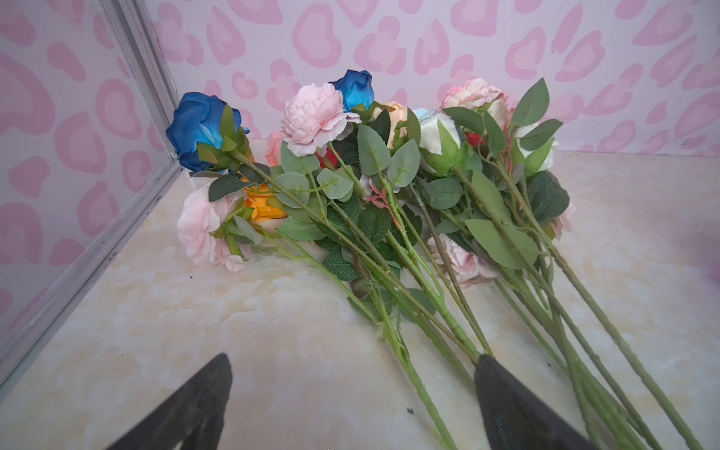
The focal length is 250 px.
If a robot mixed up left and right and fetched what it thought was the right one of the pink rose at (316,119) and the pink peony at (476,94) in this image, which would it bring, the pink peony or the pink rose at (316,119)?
The pink rose
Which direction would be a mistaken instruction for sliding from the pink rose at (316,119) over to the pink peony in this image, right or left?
Left
